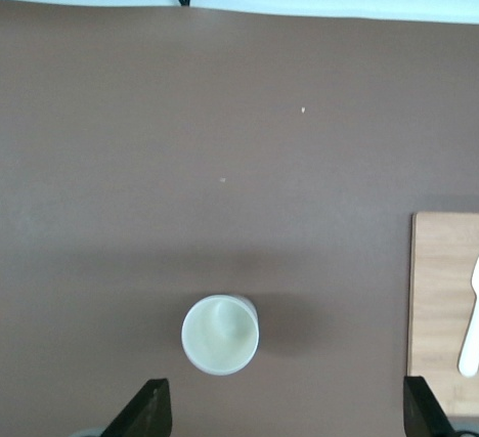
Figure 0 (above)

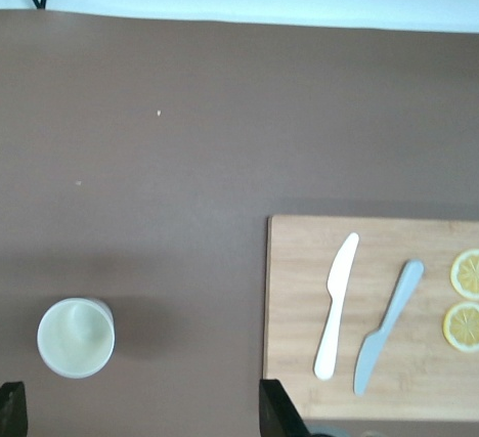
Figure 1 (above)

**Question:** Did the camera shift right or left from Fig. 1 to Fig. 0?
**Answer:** left

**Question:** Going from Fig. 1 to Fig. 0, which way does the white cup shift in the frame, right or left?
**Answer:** right

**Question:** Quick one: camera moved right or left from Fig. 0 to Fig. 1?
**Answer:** right

